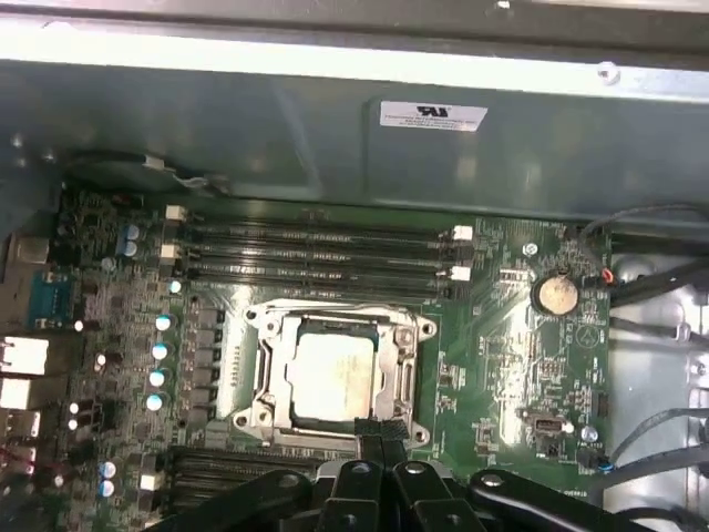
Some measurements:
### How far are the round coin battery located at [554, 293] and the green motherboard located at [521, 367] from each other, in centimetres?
4.3 cm

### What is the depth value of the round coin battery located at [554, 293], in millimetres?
230 mm

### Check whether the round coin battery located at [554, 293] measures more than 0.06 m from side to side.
no

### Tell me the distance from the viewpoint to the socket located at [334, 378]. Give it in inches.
8.9 in

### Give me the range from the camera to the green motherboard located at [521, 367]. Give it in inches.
9.2 in

